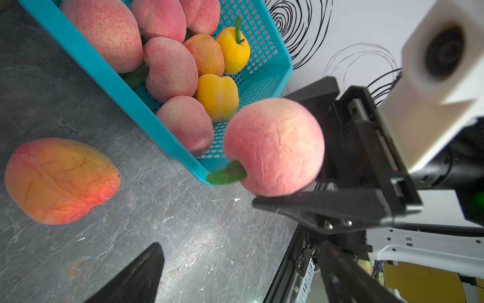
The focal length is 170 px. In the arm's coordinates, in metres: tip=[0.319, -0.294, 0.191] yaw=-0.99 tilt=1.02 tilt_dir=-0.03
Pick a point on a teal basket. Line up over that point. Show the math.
Teal basket: pixel (104, 75)
Spot straight below the gripper: (144, 227)
Offset right in the picture ≈ -0.076 m
Offset up in the picture ≈ 0.114 m
Picture right, in the arm's axes = (cos(yaw), sin(yaw)) = (cos(-0.99), sin(-0.99)) = (0.549, -0.836)
Picture up, in the arm's axes = (-sin(yaw), cos(yaw)) = (0.836, 0.549)
Move = offset right × picture right + offset up × picture up = -0.076 × (0.549, -0.836) + 0.114 × (0.836, 0.549) = (0.054, 0.126) m
New position = tip + move = (0.319, -0.294) + (0.054, 0.126) = (0.373, -0.168) m
Distance to move = √(0.054² + 0.126²) = 0.137 m
Already lined up (within 0.02 m)? 0.137 ≥ 0.02, so no
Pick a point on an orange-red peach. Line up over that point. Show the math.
Orange-red peach: pixel (60, 181)
Spot straight below the gripper: (144, 227)
Offset right in the picture ≈ -0.085 m
Offset up in the picture ≈ 0.040 m
Picture right, in the arm's axes = (cos(yaw), sin(yaw)) = (cos(-0.99), sin(-0.99)) = (0.549, -0.836)
Picture up, in the arm's axes = (-sin(yaw), cos(yaw)) = (0.836, 0.549)
Move = offset right × picture right + offset up × picture up = -0.085 × (0.549, -0.836) + 0.040 × (0.836, 0.549) = (-0.013, 0.093) m
New position = tip + move = (0.319, -0.294) + (-0.013, 0.093) = (0.306, -0.201) m
Distance to move = √((-0.013)² + 0.093²) = 0.094 m
Already lined up (within 0.02 m)? 0.094 ≥ 0.02, so no
